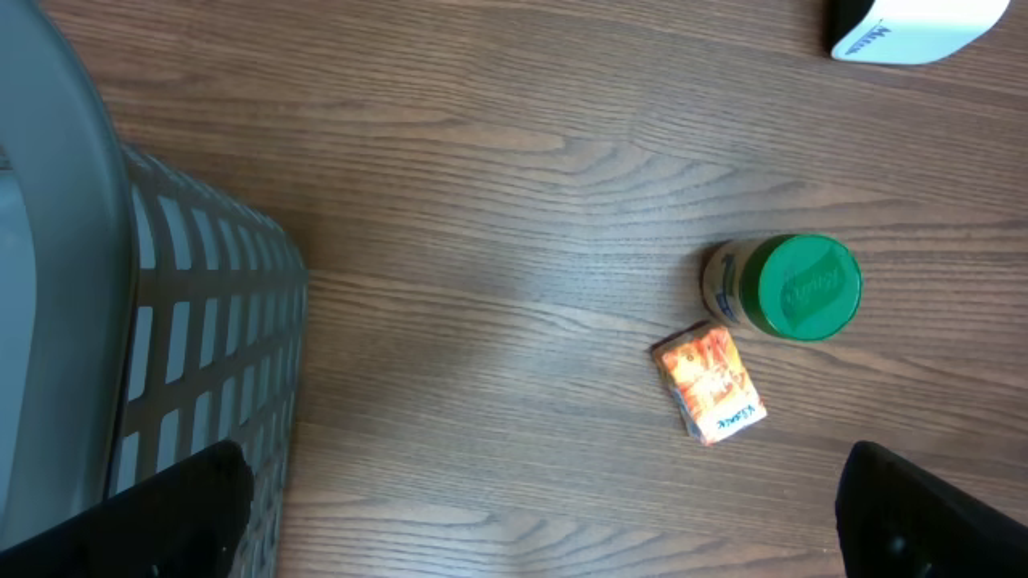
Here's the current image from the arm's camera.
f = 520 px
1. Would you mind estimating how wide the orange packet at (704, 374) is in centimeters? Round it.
5
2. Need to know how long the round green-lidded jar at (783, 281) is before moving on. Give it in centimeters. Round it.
10
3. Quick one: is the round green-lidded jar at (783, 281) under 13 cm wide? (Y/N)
Y.
